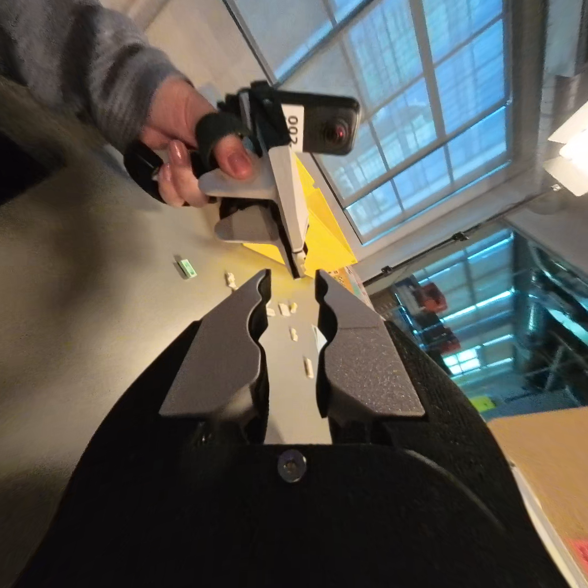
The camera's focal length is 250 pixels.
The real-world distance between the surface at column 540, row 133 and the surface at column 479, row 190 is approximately 37 inches.
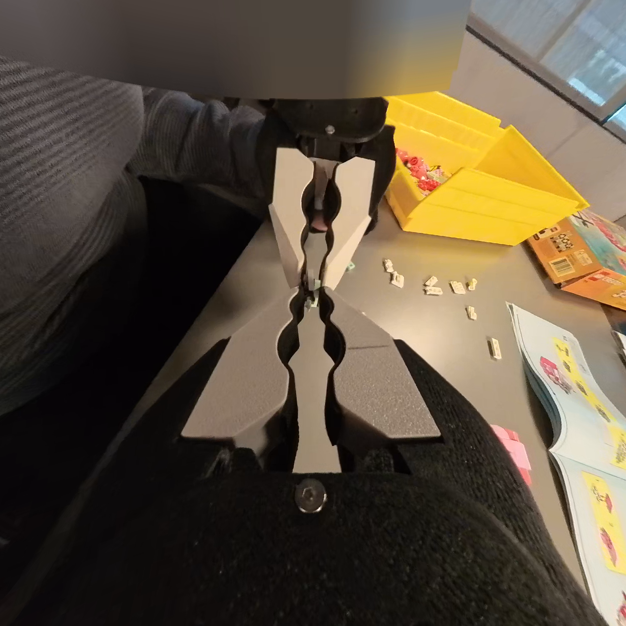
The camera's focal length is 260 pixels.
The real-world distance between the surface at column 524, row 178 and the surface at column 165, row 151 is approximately 22 inches.
